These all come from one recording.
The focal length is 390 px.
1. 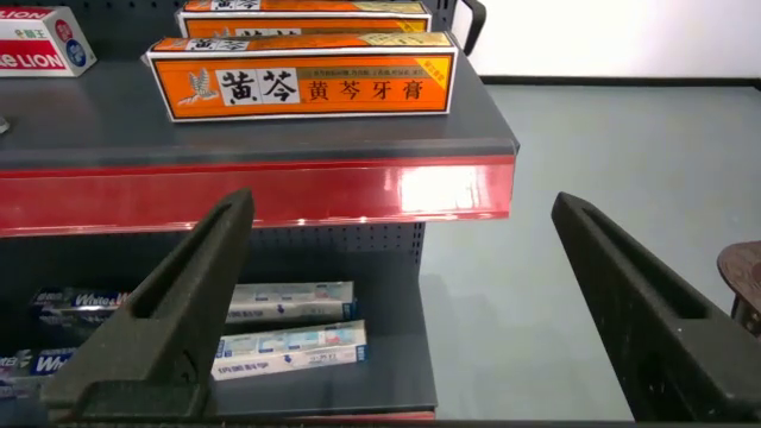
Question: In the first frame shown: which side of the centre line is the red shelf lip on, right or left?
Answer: Left

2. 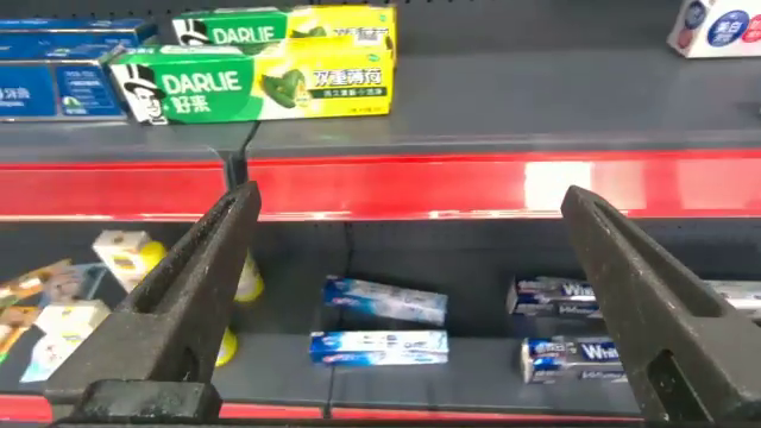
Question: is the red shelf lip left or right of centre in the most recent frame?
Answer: Right

